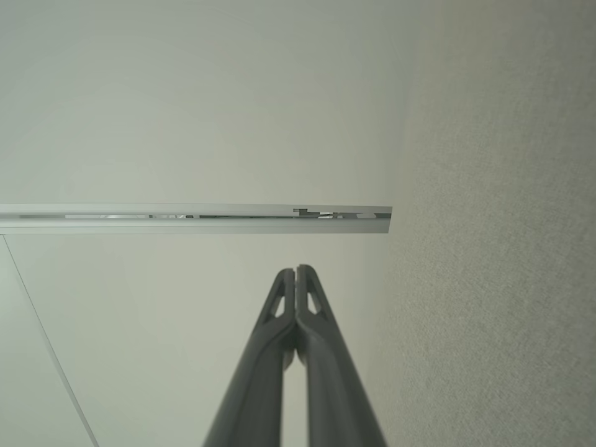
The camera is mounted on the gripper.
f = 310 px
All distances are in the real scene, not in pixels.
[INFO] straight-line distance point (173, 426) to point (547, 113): 1205 millimeters
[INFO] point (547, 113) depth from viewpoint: 168 millimeters
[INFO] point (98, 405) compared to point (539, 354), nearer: point (539, 354)
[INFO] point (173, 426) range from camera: 971 millimeters
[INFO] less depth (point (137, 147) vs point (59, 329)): point (137, 147)
